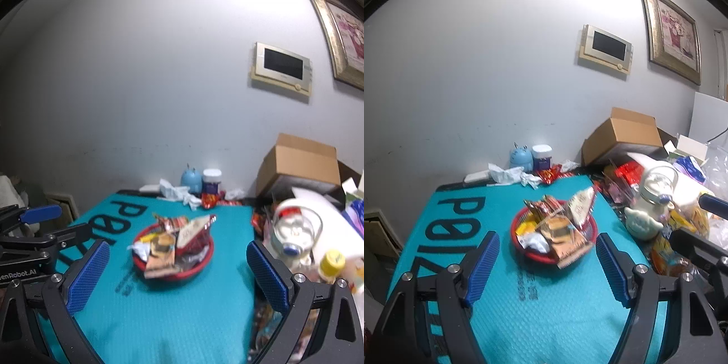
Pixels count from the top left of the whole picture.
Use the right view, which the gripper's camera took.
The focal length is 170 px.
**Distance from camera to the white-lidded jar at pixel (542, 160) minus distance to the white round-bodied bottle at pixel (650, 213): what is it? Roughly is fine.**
approximately 30 centimetres

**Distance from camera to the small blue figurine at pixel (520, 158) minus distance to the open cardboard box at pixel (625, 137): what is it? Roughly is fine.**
approximately 11 centimetres

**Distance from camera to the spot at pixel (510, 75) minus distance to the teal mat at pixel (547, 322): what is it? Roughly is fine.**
approximately 28 centimetres

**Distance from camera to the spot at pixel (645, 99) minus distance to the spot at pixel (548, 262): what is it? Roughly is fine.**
approximately 37 centimetres

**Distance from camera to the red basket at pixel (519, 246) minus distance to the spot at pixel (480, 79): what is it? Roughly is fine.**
approximately -18 centimetres

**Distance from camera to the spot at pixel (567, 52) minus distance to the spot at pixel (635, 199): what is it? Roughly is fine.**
approximately 13 centimetres

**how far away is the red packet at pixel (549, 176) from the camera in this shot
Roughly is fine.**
approximately 58 centimetres

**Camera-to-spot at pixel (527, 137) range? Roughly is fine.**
approximately 62 centimetres

